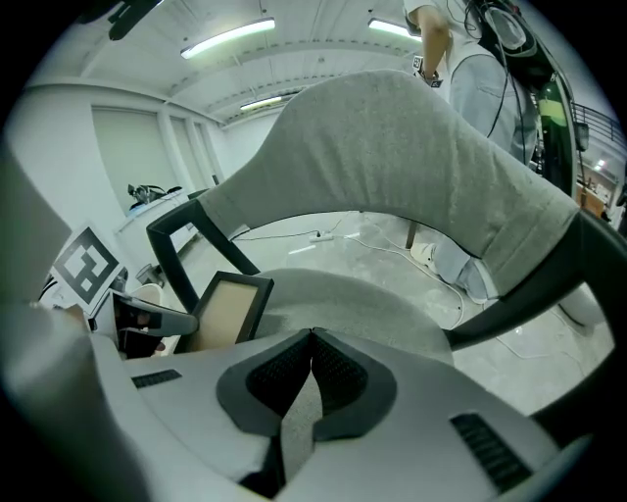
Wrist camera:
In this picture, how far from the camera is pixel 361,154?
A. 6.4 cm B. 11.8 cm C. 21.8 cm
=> C
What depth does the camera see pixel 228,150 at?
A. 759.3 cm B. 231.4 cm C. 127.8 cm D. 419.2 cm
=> D
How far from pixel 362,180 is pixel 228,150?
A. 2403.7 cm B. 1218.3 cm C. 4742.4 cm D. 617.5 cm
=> D
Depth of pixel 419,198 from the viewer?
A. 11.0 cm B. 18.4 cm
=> B
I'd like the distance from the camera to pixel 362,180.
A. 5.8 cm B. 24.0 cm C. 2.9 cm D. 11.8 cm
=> B
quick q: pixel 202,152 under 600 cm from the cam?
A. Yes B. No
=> A
